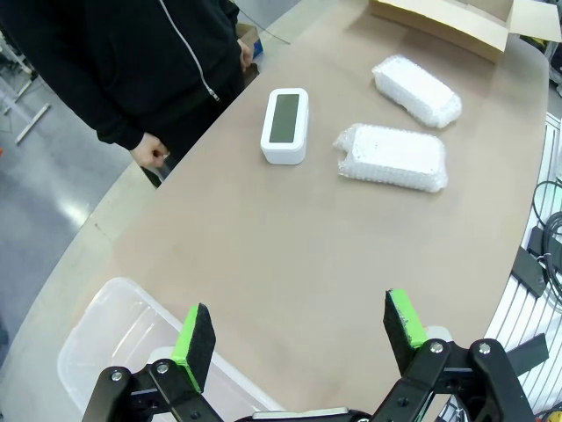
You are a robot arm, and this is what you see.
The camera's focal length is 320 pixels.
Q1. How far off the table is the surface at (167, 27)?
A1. 16.4 centimetres

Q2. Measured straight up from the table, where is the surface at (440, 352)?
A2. 35.1 centimetres

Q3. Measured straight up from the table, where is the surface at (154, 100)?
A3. 4.7 centimetres

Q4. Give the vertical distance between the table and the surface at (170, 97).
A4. 3.1 centimetres

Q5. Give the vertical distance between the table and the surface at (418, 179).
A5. 3.7 centimetres

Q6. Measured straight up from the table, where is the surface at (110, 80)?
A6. 13.2 centimetres

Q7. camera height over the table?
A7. 46.1 centimetres

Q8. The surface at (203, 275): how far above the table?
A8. 0.0 centimetres

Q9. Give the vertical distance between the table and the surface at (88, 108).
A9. 10.9 centimetres

